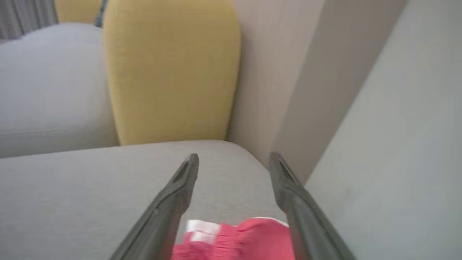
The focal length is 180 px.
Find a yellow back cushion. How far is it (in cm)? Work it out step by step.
Location: (169, 68)
Opposite edges: (107, 72), (238, 72)
Apparent size = 238 - 107 = 131 px
Real size: about 29.8 cm
Distance = focal length * real size / apparent size = 180 * 29.8 / 131 = 40.9 cm
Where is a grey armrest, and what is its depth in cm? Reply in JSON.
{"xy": [397, 144], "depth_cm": 42.0}
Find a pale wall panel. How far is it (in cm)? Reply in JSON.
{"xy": [288, 79], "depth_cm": 36.4}
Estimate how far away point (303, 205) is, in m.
0.072
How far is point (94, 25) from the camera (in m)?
1.726
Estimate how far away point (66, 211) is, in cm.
21.1
